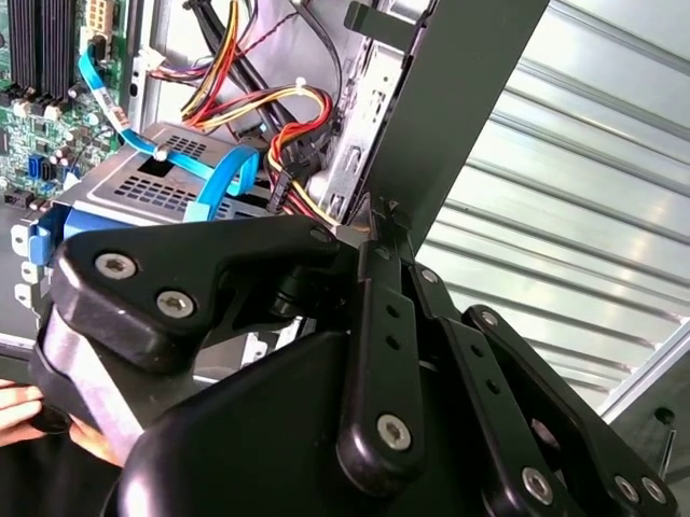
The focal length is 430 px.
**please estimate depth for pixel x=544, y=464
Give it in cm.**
7.3 centimeters

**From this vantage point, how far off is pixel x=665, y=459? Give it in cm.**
198.9 centimeters

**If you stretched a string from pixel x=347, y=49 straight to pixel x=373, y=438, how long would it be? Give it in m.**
0.289 meters

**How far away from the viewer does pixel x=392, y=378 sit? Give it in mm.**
75 millimeters

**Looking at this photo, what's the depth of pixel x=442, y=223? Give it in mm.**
383 millimeters

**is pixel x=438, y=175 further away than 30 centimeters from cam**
no

